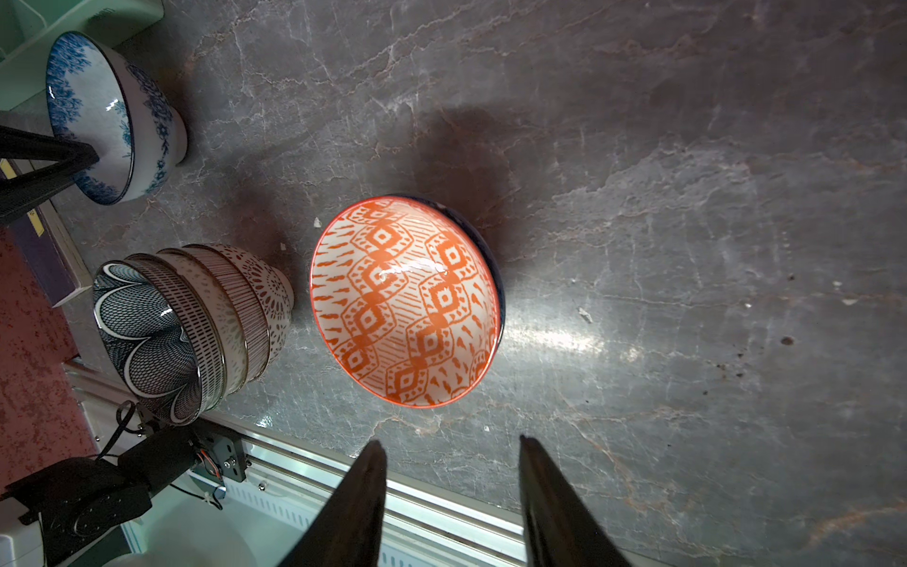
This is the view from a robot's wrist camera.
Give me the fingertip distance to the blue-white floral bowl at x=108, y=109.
40.2 centimeters
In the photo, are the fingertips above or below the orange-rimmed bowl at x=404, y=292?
below
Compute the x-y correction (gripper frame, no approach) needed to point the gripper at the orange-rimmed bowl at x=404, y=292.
3.3 centimeters left, then 2.4 centimeters down
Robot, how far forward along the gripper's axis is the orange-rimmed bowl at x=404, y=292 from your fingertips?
13.9 centimeters
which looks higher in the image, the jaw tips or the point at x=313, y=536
the jaw tips
